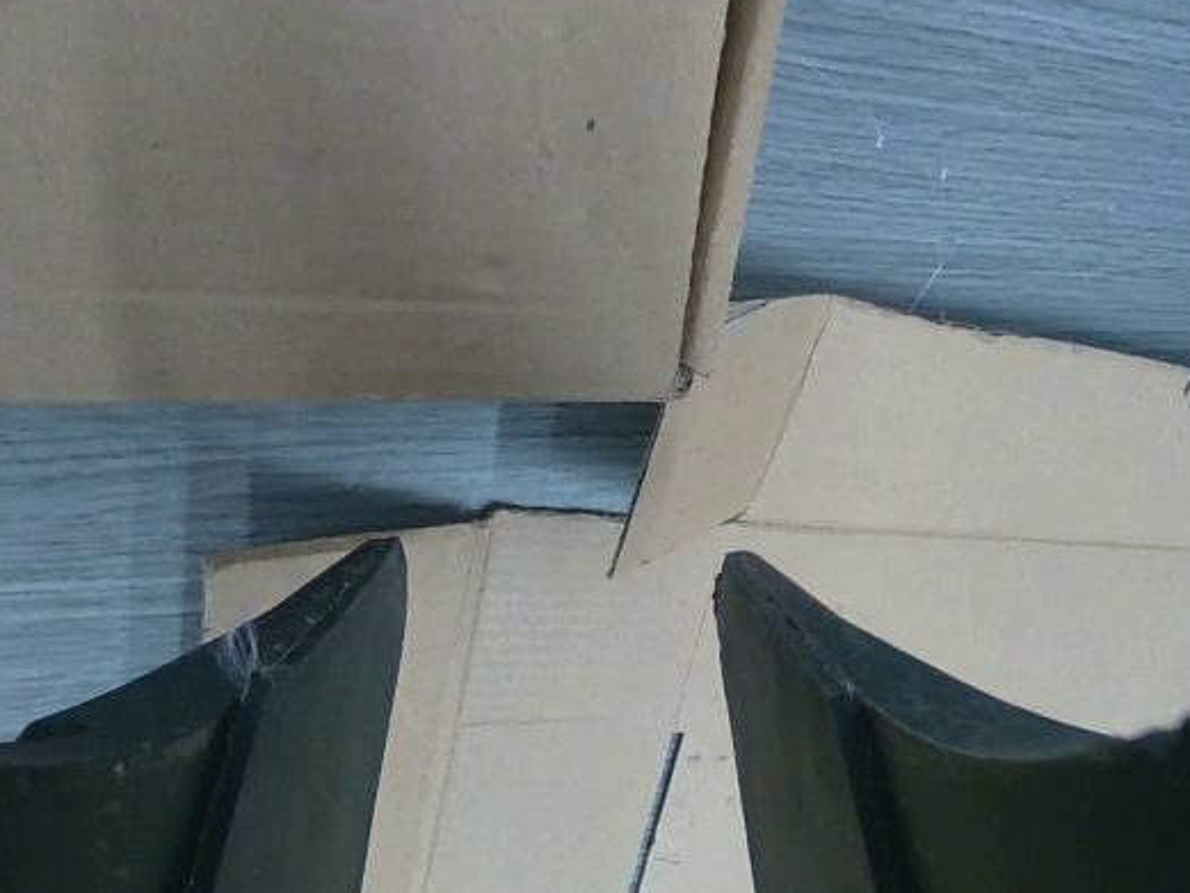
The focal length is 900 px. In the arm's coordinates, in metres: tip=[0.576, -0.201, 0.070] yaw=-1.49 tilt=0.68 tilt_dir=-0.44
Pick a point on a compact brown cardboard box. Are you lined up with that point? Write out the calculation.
Compact brown cardboard box: pixel (170, 147)
Going straight down, the gripper lands at: (472, 465)
Offset right in the image ≈ -0.052 m
Offset up in the image ≈ 0.063 m
Image right, in the arm's axes = (cos(yaw), sin(yaw)) = (cos(-1.49), sin(-1.49)) = (0.081, -0.997)
Image up, in the arm's axes = (-sin(yaw), cos(yaw)) = (0.997, 0.081)
Move = offset right * image right + offset up * image up = -0.052 * (0.081, -0.997) + 0.063 * (0.997, 0.081) = (0.059, 0.057) m
Target = tip + move = (0.576, -0.201) + (0.059, 0.057) = (0.635, -0.144) m
Distance to move = sqrt(0.059^2 + 0.057^2) = 0.082 m
Lined up (within 0.02 m)? 0.082 >= 0.02, so no
